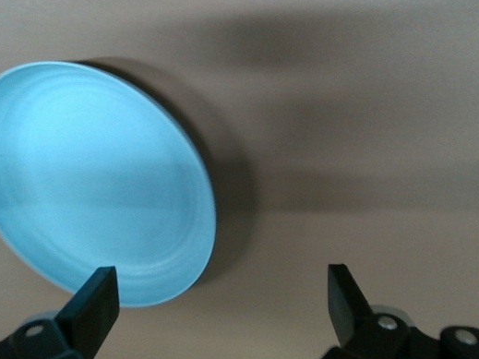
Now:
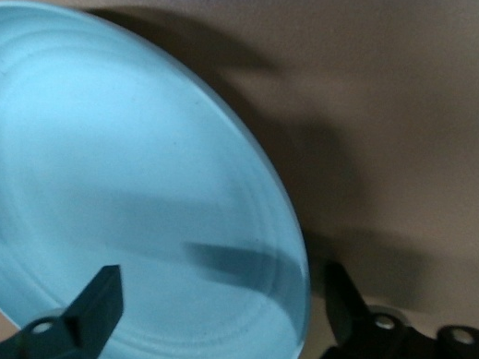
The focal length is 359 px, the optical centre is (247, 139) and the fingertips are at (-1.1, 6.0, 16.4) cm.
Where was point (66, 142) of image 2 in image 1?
[69, 142]
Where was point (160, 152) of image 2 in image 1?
[128, 140]
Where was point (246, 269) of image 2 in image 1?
[188, 204]
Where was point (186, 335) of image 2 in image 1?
[159, 260]
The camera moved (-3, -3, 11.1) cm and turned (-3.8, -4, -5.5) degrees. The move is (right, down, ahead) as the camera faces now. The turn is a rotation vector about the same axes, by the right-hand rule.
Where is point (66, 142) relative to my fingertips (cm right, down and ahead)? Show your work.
Match in image 1: (69, 142)
Lens distortion: small
Without the rotation = (69, 142) rotated by (3.8, 4, 5.5) degrees = (100, 103)
Shift in y = 103 − 142 = -39 px
Pixels from centre = 103 − 139 = -36 px
Depth = (focal length × move down − pixels from centre × move ahead) / shift = (359 × (-3) − (-36) × 11.1) / (-39) = (-1077 − (-399.6)) / (-39) = -677.4 / (-39) = 17.4 cm
Right of the camera = (x − centre x) × depth / focal length = (66 − 247) × 17.4 / 359 = -8.8 cm
Down from the camera = (y − centre y) × depth / focal length = (142 − 139) × 17.4 / 359 = 0.1 cm
From the fingertips = (right, down, depth) − fingertips = (-8.8, 0.1, 17.4) − (-1.1, 6.0, 16.4) = (-7.7, -5.9, 1.0) cm
Between the fingers? no
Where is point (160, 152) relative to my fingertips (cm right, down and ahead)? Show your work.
Match in image 1: (128, 140)
Lens distortion: small
Without the rotation = (128, 140) rotated by (3.8, 4, 5.5) degrees = (156, 106)
Shift in y = 106 − 152 = -46 px
Pixels from centre = 106 − 139 = -33 px
Depth = (focal length × move down − pixels from centre × move ahead) / shift = (359 × (-3) − (-33) × 11.1) / (-46) = (-1077 − (-366.3)) / (-46) = -710.7 / (-46) = 15.5 cm
Right of the camera = (x − centre x) × depth / focal length = (160 − 247) × 15.5 / 359 = -3.8 cm
Down from the camera = (y − centre y) × depth / focal length = (152 − 139) × 15.5 / 359 = 0.6 cm
From the fingertips = (right, down, depth) − fingertips = (-3.8, 0.6, 15.5) − (-1.1, 6.0, 16.4) = (-2.7, -5.4, -0.9) cm
Between the fingers? no
